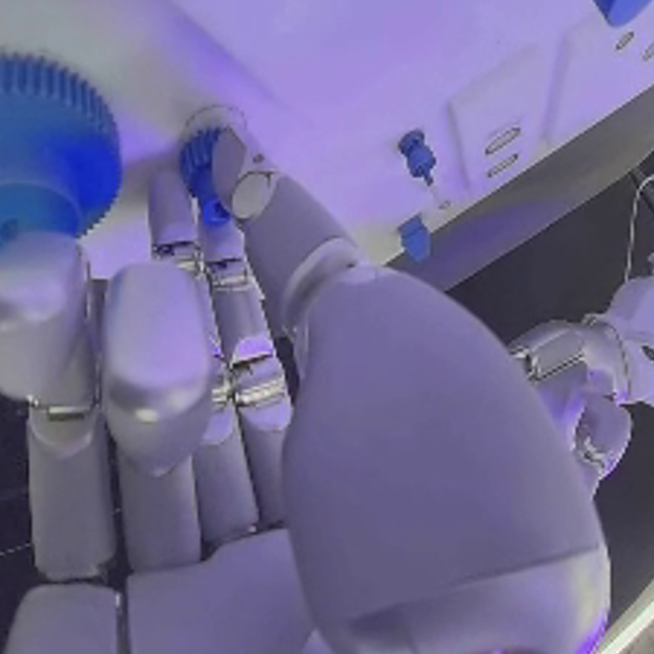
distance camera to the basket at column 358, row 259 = not in frame
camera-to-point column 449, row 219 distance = 31.7 centimetres
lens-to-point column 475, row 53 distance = 13.5 centimetres
